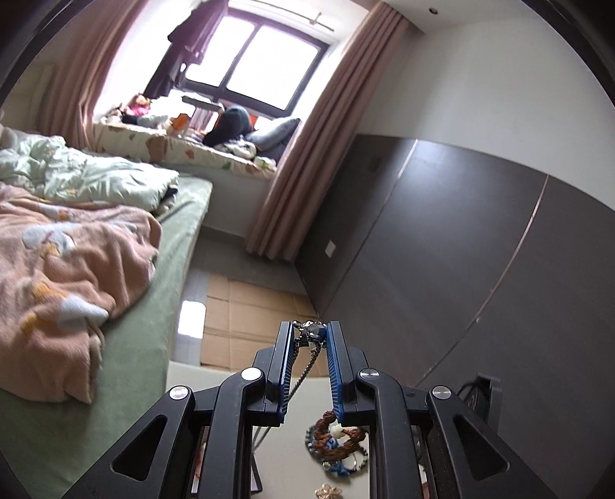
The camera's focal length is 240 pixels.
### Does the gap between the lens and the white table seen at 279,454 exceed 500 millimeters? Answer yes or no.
No

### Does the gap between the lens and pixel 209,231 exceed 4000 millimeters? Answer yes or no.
No

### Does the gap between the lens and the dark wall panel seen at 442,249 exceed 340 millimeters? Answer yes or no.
Yes

